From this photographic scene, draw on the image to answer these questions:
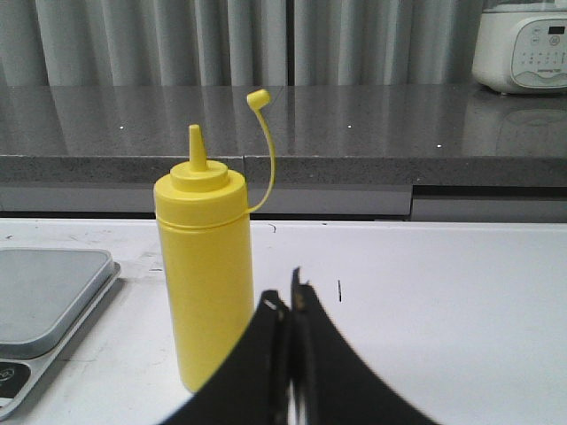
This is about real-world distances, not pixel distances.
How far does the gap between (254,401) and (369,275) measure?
1.409ft

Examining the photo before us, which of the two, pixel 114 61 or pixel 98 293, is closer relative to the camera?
pixel 98 293

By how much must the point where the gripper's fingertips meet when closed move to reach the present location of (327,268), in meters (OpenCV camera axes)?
(0.050, 0.044, 0.379)

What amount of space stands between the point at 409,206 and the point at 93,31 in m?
0.985

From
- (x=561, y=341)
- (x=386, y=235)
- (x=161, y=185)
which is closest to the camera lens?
(x=161, y=185)

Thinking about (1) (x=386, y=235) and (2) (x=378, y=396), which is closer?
(2) (x=378, y=396)

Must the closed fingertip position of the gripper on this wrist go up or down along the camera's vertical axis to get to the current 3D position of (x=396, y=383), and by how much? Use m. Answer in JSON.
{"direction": "down", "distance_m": 0.109}

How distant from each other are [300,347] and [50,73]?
131.8cm

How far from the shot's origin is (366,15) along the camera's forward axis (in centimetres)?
108.6

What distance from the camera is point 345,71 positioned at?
1.112m

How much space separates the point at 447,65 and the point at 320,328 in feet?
3.834

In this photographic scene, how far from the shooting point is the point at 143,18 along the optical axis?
1144 mm

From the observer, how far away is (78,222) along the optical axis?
61.9 centimetres

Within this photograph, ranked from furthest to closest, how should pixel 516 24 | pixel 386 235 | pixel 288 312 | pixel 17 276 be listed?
pixel 516 24 → pixel 386 235 → pixel 17 276 → pixel 288 312

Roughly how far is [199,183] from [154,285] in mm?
236

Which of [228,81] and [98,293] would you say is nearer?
[98,293]

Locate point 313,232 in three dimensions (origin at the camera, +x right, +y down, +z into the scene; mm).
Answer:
(43, 40, 577)

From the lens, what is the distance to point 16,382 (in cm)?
32.3

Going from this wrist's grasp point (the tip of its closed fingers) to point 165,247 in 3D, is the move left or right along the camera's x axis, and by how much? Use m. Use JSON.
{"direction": "left", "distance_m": 0.079}

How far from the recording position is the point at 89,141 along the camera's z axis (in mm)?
656

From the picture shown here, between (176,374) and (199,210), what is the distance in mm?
162

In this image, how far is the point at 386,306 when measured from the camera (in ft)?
1.406

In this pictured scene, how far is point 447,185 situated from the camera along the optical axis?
566 millimetres

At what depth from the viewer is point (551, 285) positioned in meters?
0.455

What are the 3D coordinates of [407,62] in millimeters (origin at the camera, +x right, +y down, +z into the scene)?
(320, -355, 1115)

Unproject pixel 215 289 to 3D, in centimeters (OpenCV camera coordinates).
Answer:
(-4.4, 5.9, 29.2)

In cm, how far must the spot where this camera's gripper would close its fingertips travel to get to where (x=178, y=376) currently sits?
27.3
